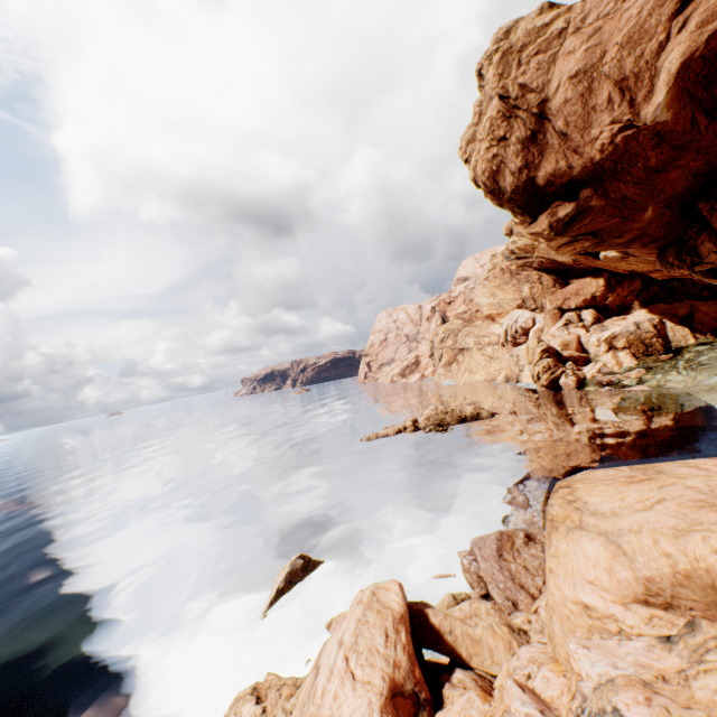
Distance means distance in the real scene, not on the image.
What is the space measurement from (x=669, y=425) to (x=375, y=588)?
34.4 metres

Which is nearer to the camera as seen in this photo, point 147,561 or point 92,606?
point 92,606

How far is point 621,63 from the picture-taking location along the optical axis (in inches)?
838

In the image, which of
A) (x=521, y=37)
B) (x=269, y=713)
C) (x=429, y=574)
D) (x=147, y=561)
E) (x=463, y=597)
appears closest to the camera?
(x=269, y=713)

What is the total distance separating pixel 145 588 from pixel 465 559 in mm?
18302

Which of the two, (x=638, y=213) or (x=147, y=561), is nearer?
(x=147, y=561)

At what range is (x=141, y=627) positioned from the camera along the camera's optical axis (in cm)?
1712

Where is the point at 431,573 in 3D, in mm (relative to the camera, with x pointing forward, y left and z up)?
(16953, -3470, -10145)

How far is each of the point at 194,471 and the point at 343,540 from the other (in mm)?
33118

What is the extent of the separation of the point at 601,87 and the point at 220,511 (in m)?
41.2

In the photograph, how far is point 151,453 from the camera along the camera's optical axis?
6894cm

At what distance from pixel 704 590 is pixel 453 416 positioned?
41.7 meters

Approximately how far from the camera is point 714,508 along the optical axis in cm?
436

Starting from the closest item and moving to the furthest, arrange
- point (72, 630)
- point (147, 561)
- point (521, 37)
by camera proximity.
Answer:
point (72, 630) → point (147, 561) → point (521, 37)

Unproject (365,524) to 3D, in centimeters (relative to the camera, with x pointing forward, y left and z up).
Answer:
(2308, -47, -1071)

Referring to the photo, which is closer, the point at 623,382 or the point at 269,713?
the point at 269,713

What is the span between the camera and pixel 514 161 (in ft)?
94.9

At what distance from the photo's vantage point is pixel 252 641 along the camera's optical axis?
1486cm

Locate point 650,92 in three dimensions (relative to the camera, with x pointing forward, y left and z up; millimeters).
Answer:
(20625, -16790, 15308)

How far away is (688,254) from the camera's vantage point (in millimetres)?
29688

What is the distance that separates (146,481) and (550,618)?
5279 cm

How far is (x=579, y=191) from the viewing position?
88.1 feet

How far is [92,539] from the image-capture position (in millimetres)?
29891
